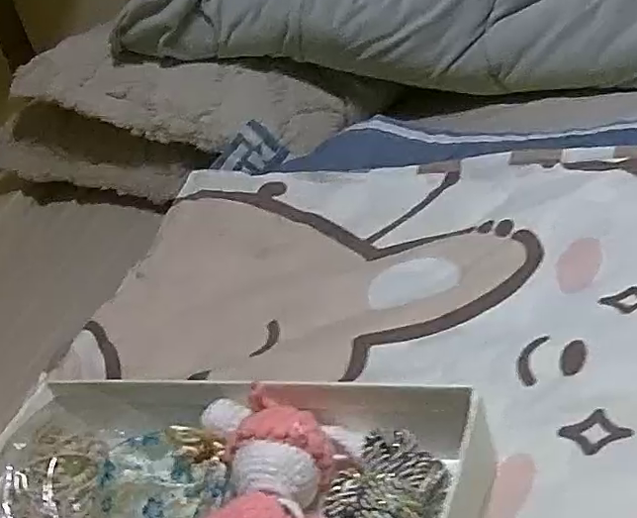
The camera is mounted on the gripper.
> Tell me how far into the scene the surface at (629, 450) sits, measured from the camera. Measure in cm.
31.1 cm
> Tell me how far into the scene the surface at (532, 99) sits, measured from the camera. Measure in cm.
69.5 cm
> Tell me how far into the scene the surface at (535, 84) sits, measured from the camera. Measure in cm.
68.2 cm
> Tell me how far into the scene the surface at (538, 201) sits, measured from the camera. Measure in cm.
49.4 cm
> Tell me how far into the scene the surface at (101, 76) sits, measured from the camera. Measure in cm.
77.9 cm
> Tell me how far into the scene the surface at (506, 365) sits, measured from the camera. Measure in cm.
39.3 cm
